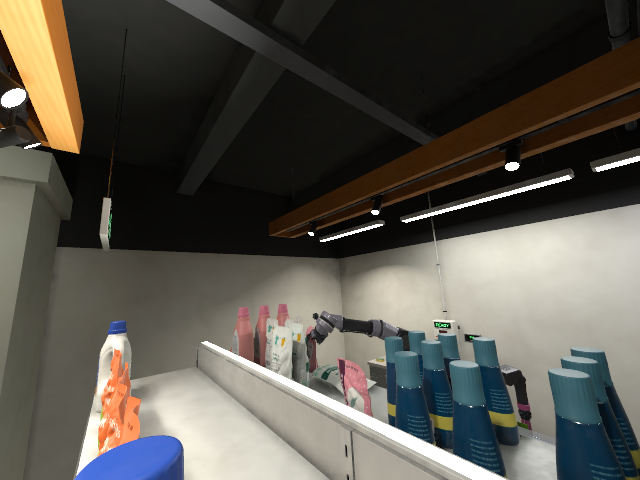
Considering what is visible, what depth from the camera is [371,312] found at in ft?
13.87

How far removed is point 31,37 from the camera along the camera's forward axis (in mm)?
709

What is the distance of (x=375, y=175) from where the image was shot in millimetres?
2016

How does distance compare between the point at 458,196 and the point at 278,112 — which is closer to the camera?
the point at 278,112

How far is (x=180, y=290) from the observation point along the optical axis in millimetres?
3201

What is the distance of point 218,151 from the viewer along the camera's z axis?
2455 millimetres

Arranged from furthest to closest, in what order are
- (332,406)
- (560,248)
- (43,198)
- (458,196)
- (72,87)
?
(458,196) > (560,248) > (43,198) > (72,87) > (332,406)

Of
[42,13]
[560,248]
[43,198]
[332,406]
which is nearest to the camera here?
[332,406]

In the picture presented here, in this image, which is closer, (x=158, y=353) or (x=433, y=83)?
(x=433, y=83)

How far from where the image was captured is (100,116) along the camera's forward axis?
2302 millimetres

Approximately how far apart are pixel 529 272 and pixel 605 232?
0.66m

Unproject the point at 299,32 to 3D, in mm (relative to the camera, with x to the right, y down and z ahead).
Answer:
(-109, -1106, 1360)

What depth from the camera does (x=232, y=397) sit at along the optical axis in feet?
3.21

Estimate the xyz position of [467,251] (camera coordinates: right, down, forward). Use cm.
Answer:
(180.9, 14.1, 312.9)

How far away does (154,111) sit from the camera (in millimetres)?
2275

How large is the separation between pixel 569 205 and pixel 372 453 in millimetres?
3139

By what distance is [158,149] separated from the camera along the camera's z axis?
2.86 meters

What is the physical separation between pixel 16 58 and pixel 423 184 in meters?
2.13

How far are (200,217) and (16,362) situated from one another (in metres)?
2.15

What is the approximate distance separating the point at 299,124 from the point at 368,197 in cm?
103.6

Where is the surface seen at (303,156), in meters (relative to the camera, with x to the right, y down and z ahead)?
(-0.205, -1.040, 3.176)

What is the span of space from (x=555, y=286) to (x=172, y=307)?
13.630ft

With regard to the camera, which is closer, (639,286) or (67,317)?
(639,286)
